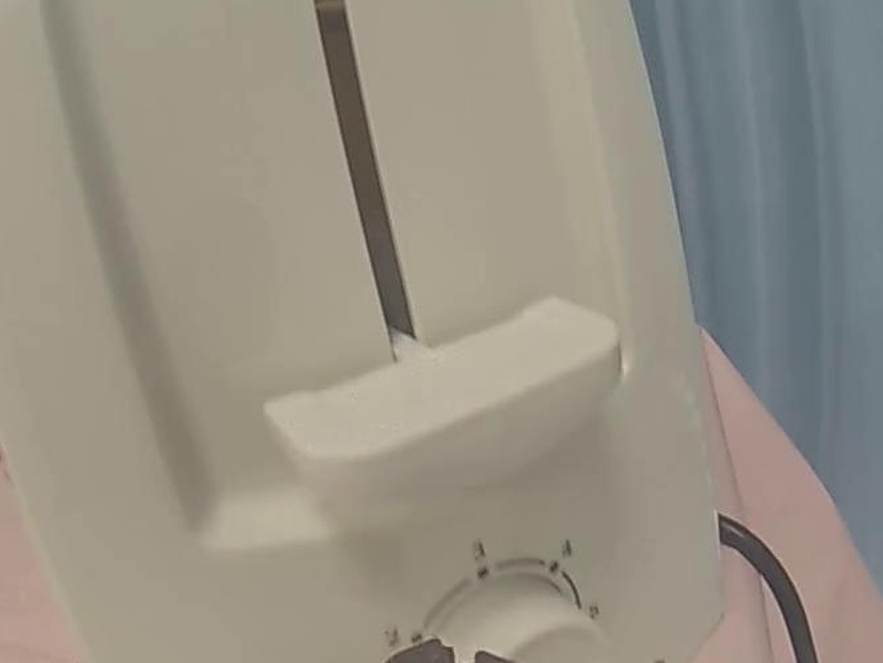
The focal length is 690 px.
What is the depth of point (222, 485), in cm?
8.7
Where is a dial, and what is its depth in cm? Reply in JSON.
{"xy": [509, 613], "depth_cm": 10.1}
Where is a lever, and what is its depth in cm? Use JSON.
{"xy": [445, 400], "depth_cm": 8.3}
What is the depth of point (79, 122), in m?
0.074
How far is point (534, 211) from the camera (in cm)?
11.1
